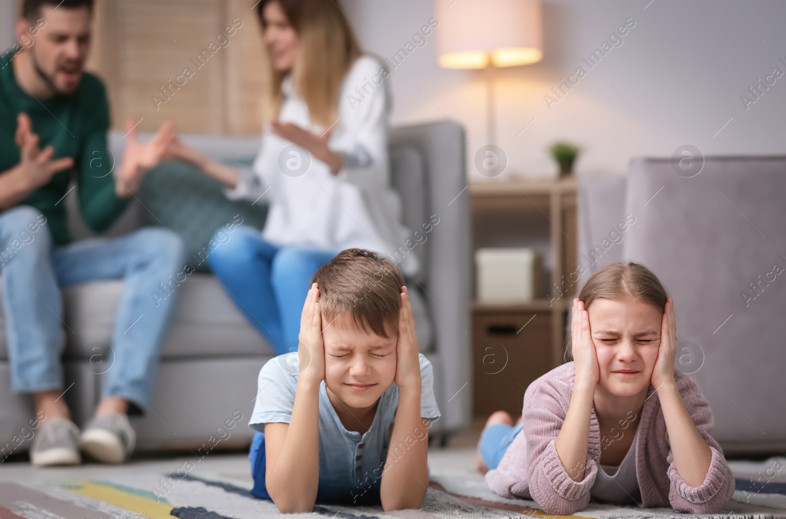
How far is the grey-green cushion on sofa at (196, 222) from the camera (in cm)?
502.7
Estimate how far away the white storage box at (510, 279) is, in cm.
670.9
